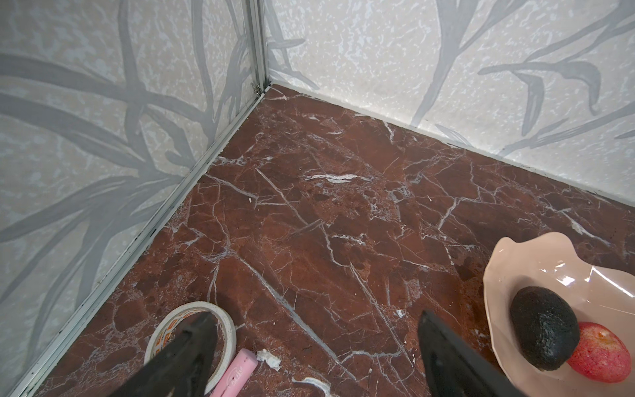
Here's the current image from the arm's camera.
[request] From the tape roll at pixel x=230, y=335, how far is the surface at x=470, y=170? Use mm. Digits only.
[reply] 506
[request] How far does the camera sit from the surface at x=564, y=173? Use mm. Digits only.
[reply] 489
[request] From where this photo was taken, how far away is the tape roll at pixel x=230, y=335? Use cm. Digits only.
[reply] 26.0
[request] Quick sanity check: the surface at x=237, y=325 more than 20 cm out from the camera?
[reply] Yep.
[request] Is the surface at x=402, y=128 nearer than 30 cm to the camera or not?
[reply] Nope.
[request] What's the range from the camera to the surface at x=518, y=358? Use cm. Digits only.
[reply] 28.7
